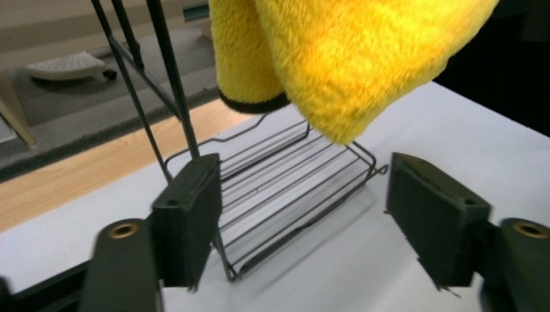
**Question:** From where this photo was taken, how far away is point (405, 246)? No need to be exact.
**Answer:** Point (405, 246) is at a depth of 29 cm.

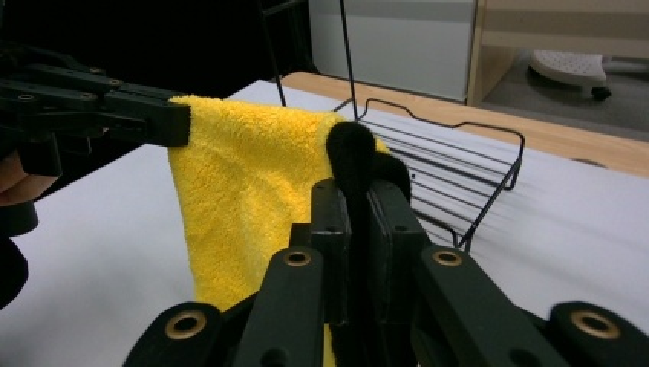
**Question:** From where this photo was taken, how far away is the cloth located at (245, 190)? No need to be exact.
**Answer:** The cloth located at (245, 190) is at a depth of 18 cm.

